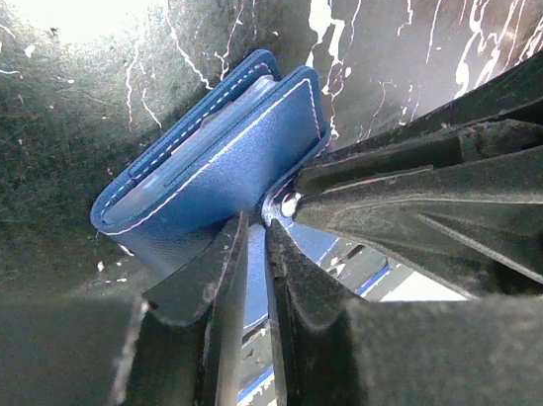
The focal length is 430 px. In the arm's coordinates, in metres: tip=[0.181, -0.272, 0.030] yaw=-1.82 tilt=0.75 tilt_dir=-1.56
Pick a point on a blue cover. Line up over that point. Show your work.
Blue cover: pixel (233, 179)
Going straight down, the gripper lands at: (250, 221)
Error right in the image ≈ -0.006 m
Error up in the image ≈ 0.023 m
Image right, in the arm's axes = (cos(yaw), sin(yaw)) = (cos(-1.82), sin(-1.82)) = (-0.247, -0.969)
Image up, in the arm's axes = (-sin(yaw), cos(yaw)) = (0.969, -0.247)
Move = error right × image right + error up × image up = -0.006 × (-0.247, -0.969) + 0.023 × (0.969, -0.247) = (0.024, 0.000) m
Goal = tip + move = (0.181, -0.272) + (0.024, 0.000) = (0.205, -0.272) m
Distance to move = √(0.024² + 0.000²) = 0.024 m
Lined up before moving (within 0.02 m)? 0.024 ≥ 0.02, so no
